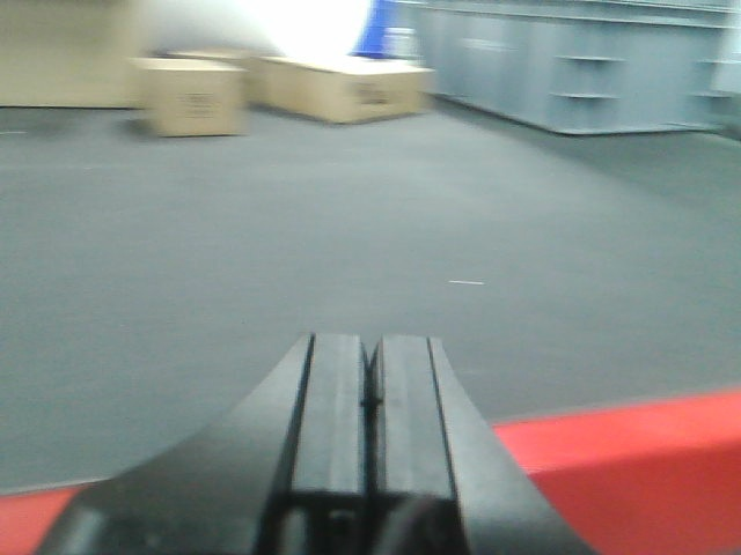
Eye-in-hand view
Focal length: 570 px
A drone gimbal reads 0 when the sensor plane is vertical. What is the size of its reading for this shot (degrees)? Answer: 27
